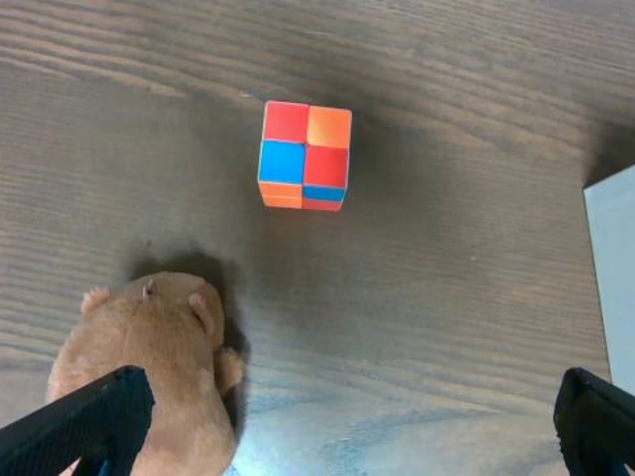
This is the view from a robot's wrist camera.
### If someone behind the camera can't find the brown furry plush toy, should I say check to the right or left of the cube at (x=304, y=156)?
left

### If the gripper ignored the item closer to the image's bottom edge, which of the brown furry plush toy or the cube at (x=304, y=156) would it pick?
the cube

### Shifting the brown furry plush toy which way, right or left in the camera view, would widen the horizontal gap between it and the cube at (x=304, y=156)?
left

### With y measured downward from the top of the image, whose center has the higher y number, the brown furry plush toy or the cube at (x=304, y=156)?
the brown furry plush toy

